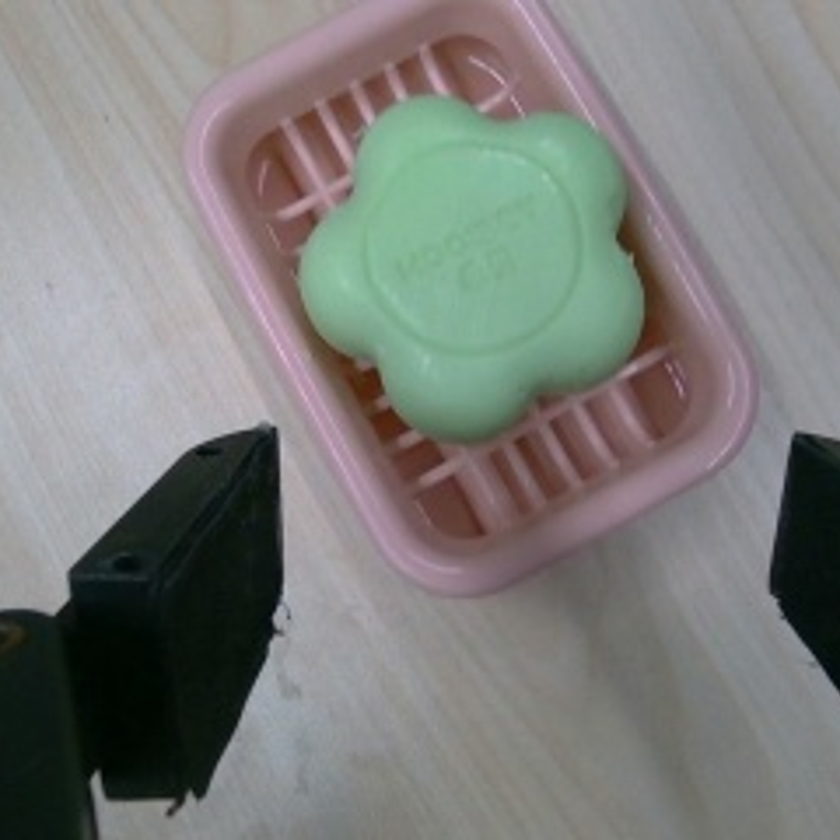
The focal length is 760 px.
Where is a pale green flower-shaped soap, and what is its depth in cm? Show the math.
Location: (467, 271)
Edge pixels: (364, 140), (604, 380)
Size in the image = √((604 - 364)² + (380 - 140)²) = 339 px
Actual size ≈ 6.2 cm
Depth = focal length · actual size / size in the image = 760 · 6.2 / 339 = 13.9 cm
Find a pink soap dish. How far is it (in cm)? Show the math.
Location: (477, 512)
Edge pixels: (290, 374), (651, 175)
Size in the image = √((651 - 290)² + (374 - 175)²) = 412 px
Actual size ≈ 8.4 cm
Depth = focal length · actual size / size in the image = 760 · 8.4 / 412 = 15.5 cm
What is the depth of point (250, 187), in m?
0.16
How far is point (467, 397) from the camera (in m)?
0.13
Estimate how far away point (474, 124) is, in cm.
13.7
